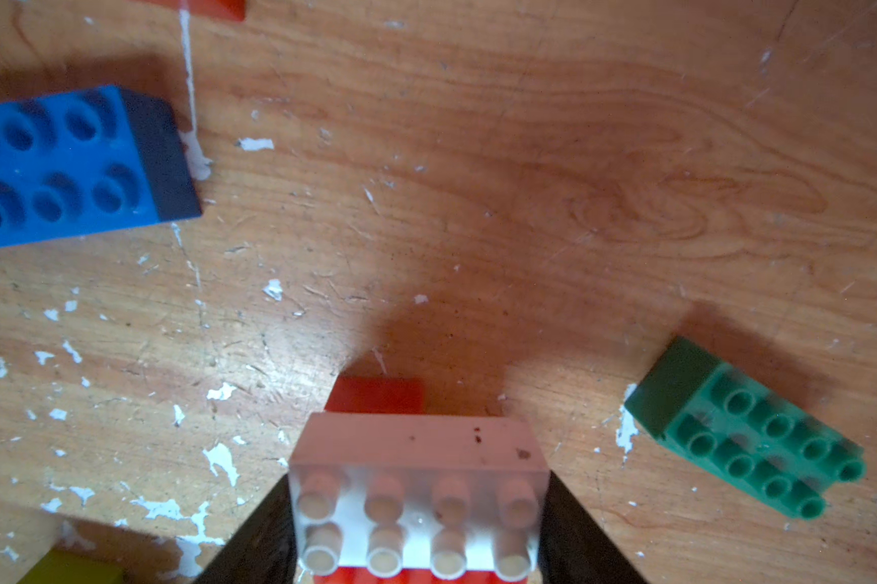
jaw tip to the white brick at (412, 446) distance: 22 mm
